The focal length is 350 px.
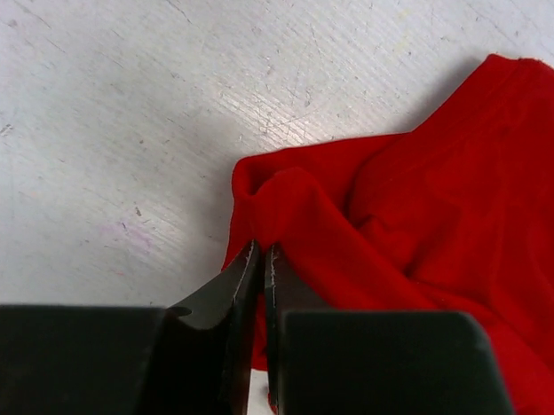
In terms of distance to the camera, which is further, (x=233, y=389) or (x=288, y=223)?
(x=288, y=223)

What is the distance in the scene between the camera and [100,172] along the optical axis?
6.43 inches

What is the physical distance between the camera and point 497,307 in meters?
0.187

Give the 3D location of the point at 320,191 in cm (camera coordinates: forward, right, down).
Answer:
(14.6, 1.8, -0.7)

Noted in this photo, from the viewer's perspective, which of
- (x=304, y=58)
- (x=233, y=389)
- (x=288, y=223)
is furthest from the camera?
(x=304, y=58)

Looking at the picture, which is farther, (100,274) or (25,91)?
(100,274)

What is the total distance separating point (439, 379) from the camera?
29mm

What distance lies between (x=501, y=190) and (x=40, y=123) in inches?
8.82

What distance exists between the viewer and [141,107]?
160 mm

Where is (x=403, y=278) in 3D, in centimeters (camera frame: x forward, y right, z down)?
(15.0, 5.5, 3.1)

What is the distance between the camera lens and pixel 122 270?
0.174 meters

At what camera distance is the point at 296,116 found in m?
0.173

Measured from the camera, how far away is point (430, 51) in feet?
0.581

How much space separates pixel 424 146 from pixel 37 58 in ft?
0.588

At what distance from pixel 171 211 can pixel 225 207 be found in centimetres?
2.6

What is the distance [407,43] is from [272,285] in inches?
5.81

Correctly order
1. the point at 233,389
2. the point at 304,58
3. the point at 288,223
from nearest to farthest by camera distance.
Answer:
the point at 233,389
the point at 288,223
the point at 304,58

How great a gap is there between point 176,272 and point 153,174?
0.052 metres

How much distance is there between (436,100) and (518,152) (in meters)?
0.050

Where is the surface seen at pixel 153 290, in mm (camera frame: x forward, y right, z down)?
(179, -64, 43)

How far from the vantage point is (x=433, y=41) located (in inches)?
6.94

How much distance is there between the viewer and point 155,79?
0.159 metres
